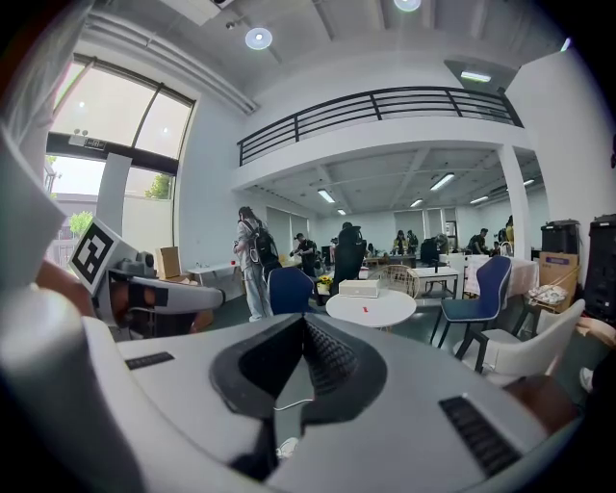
Looking through the camera, the knife seen at [365, 309] is about 2.2 feet away.
The depth of pixel [355, 278] minus the depth of the box seen at [358, 287] comes out to 1.8 feet.
The knife seen at [365, 309] and the box seen at [358, 287] sit about 0.6 feet from each other.
With pixel [404, 129] set to zero depth, pixel [187, 164] sits at 1.5 feet.
When pixel [190, 228] and pixel [381, 218] are compared by camera distance, the farther is pixel [381, 218].
Pixel [401, 127] has a depth from the camera of 5.1 feet.
